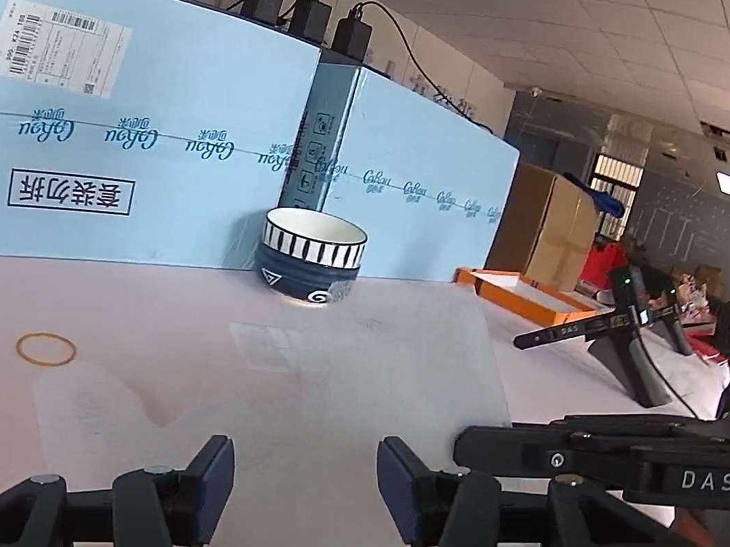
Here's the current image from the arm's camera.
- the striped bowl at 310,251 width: 10.6 cm
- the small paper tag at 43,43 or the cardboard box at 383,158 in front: The small paper tag
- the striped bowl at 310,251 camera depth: 51.4 cm
